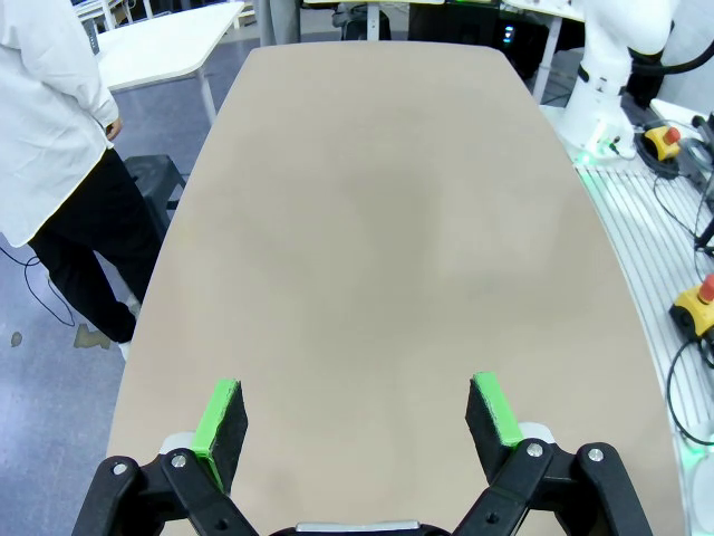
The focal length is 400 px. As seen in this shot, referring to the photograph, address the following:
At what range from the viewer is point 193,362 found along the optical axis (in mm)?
391

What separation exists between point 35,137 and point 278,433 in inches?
27.92

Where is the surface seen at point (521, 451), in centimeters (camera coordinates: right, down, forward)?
(4.2, 4.5, 9.1)

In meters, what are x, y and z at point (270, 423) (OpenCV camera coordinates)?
(-0.080, 0.139, 0.354)

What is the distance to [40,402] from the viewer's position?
47.63 inches

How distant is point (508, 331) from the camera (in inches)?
16.05

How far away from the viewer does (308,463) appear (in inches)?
13.09

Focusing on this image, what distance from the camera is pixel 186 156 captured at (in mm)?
2017

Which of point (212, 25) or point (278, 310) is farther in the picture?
point (212, 25)

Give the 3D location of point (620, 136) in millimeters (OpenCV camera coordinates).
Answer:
(614, -320, 760)

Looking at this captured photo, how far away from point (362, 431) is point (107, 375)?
53.33 inches

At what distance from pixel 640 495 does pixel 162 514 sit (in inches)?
16.76

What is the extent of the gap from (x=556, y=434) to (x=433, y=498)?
135 mm

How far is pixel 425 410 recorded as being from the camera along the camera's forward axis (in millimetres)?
361

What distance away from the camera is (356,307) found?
428 mm

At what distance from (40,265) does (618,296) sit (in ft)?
7.392

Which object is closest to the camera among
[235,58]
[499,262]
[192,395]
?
[192,395]

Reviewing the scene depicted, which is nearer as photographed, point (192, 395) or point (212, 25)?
point (192, 395)

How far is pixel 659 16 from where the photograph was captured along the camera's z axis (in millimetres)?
467

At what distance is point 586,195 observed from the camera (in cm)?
53.2

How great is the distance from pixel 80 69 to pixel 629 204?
44.33 inches

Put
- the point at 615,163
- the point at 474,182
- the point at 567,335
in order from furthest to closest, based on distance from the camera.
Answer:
the point at 615,163 → the point at 474,182 → the point at 567,335
